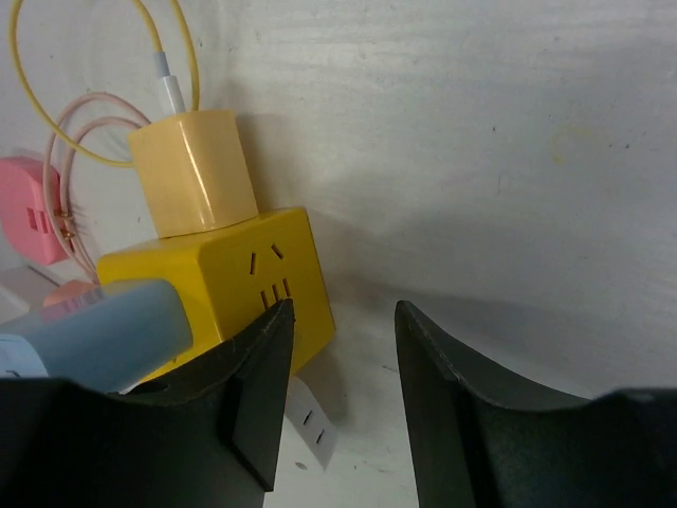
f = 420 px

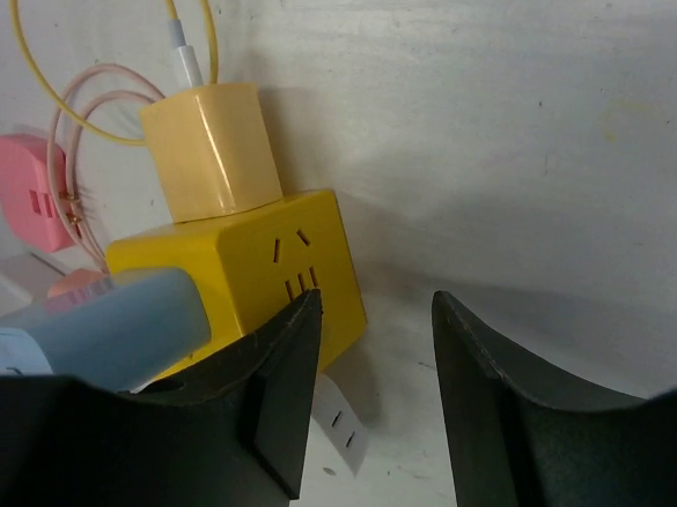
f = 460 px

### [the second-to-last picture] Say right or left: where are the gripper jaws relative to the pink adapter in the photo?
Right.

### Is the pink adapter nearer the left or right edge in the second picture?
Left.

